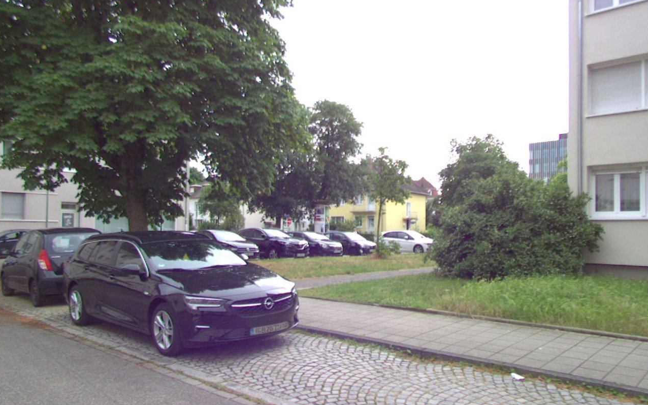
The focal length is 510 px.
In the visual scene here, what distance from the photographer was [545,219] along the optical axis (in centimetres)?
1289

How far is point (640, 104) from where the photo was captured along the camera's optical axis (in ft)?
43.2

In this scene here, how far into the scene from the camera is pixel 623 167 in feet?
43.9

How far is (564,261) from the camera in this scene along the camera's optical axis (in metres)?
12.0

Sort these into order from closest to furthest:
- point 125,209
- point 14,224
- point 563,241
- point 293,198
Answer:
point 563,241 < point 125,209 < point 14,224 < point 293,198

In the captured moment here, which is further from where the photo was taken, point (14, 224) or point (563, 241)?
point (14, 224)

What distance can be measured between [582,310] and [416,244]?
23855 millimetres

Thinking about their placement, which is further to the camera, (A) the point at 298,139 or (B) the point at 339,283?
(A) the point at 298,139

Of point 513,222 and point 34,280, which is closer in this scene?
point 34,280

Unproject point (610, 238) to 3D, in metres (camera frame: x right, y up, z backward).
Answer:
(7.64, -0.93, -13.24)

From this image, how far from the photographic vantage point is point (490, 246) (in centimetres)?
1267

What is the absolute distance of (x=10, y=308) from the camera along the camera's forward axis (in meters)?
10.2

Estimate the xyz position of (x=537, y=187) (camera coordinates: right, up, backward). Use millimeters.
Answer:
(5393, 372, -12666)

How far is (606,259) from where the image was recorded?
13.3 m

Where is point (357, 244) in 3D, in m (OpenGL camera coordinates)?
(1.84, -2.20, -27.15)

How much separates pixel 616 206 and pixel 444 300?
719 cm

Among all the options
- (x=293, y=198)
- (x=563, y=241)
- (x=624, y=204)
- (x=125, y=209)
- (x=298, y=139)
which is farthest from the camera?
(x=293, y=198)

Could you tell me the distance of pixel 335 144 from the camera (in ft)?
163

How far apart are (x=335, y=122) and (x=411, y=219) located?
79.6 ft

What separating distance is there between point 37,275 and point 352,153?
45465mm

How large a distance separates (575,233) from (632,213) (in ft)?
6.43

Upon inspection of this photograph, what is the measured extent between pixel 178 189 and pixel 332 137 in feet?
108

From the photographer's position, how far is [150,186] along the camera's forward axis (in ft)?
56.9
